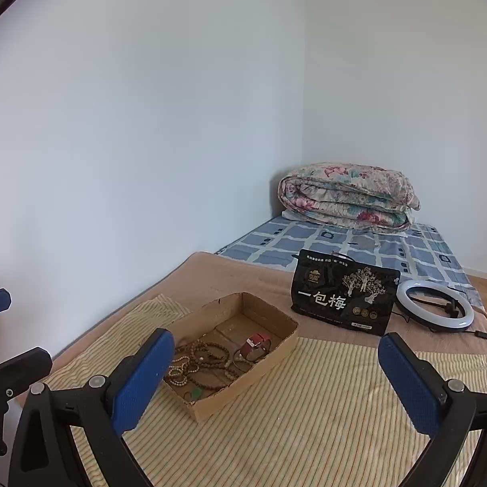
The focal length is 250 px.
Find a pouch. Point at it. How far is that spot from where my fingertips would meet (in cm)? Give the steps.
Where the fingertips would meet: at (275, 326), depth: about 12.9 cm
Pouch: at (342, 295), depth: about 53.0 cm
Forward = object depth - fingertip depth = 53.0 - 12.9 = 40.1 cm
Right of the fingertips: about 15.2 cm
Down from the fingertips: about 4.6 cm
Total distance = sqrt(forward^2 + right^2 + down^2) = sqrt(40.1^2 + 15.2^2 + 4.6^2) = 43.1 cm
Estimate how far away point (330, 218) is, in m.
1.268
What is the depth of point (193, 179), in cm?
74.8
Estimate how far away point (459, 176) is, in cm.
125.7
